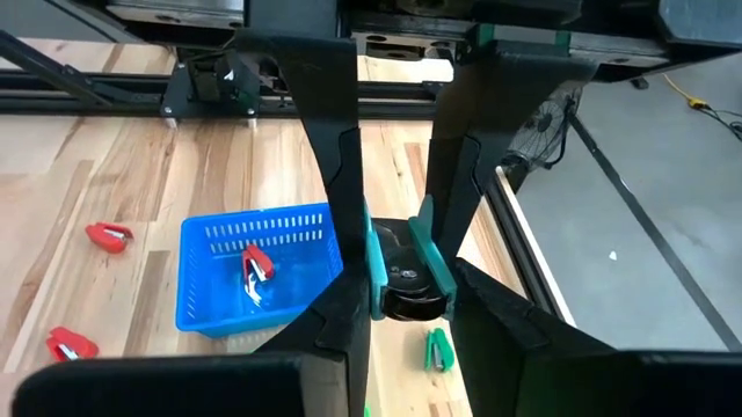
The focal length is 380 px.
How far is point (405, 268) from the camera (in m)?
0.103
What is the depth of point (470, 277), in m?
0.091
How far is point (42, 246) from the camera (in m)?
0.380
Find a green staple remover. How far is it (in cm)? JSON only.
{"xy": [437, 346], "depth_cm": 36.1}
